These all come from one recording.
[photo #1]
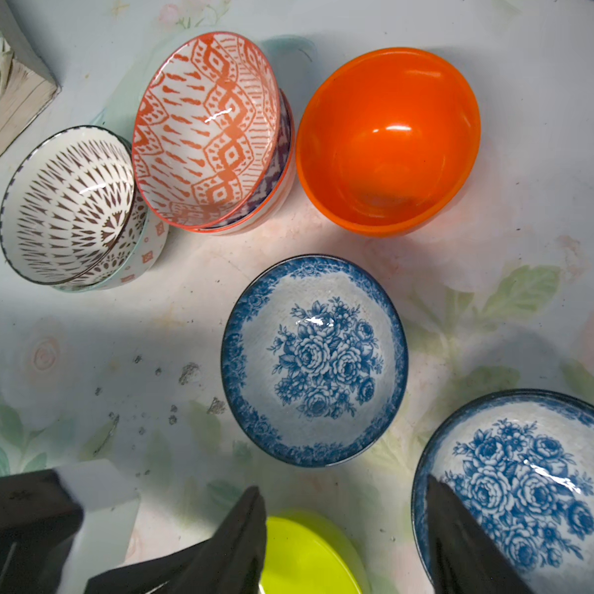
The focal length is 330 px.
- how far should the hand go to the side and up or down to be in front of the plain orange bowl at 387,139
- 3.5 centimeters to the right; 8.1 centimeters up.
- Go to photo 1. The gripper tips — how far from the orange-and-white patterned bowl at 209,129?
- 26.2 centimeters.
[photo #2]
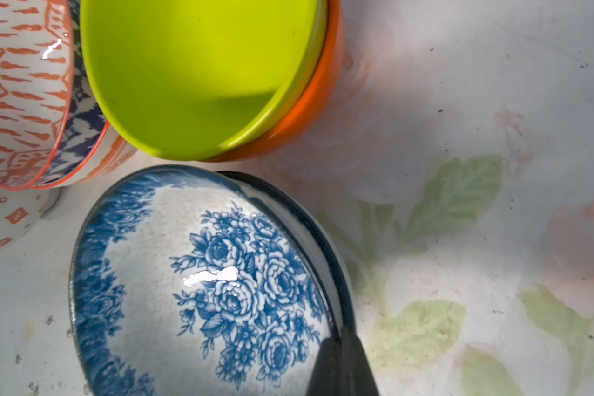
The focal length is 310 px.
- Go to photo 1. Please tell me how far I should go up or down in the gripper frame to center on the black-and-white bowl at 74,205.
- 3.4 centimeters up.
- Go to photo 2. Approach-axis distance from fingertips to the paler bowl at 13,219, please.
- 10.6 centimeters.
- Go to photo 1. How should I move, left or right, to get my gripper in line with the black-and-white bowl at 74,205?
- Left.
